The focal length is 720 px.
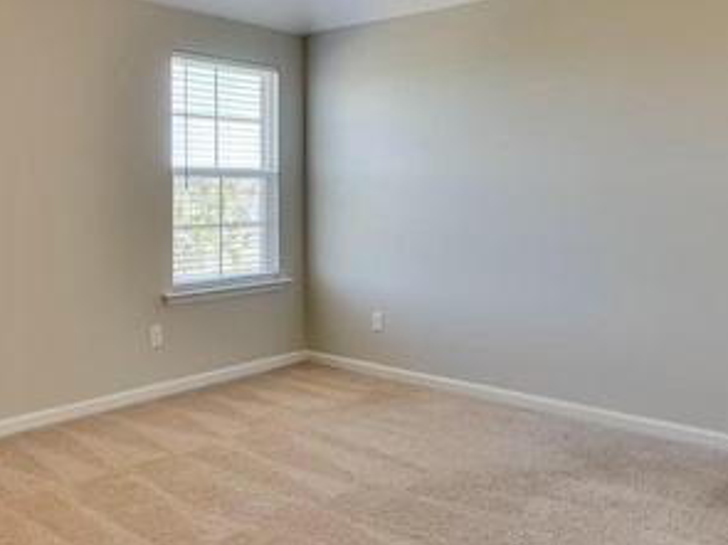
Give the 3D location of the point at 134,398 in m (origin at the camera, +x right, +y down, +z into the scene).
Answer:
(-1.31, 0.72, 4.61)

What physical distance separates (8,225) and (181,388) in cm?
141

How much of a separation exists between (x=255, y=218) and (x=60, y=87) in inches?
59.6

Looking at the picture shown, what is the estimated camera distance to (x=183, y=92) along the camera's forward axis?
472 centimetres

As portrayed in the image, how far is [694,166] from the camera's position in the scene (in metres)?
3.39

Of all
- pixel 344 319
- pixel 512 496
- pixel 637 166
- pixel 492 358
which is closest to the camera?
pixel 512 496

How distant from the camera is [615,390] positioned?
12.5 feet

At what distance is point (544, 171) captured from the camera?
4.00 m

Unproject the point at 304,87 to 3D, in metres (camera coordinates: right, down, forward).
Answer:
(-0.41, -1.36, 5.30)

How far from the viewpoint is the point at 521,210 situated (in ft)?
13.6

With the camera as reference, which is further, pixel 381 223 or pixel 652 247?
pixel 381 223

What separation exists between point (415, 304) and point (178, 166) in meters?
1.74

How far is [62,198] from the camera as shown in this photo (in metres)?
4.25

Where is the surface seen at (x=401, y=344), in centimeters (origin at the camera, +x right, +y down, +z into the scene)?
(27, 46, 488)

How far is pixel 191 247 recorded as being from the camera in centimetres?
489

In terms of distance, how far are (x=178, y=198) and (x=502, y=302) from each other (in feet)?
7.03

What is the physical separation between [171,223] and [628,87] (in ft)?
9.42

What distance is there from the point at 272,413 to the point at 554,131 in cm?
225

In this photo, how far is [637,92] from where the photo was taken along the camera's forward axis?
11.6ft

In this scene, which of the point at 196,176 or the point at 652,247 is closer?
the point at 652,247

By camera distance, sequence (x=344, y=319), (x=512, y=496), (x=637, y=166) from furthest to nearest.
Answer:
(x=344, y=319), (x=637, y=166), (x=512, y=496)

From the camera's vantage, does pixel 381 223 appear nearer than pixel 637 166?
No

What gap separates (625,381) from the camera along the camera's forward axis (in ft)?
12.4
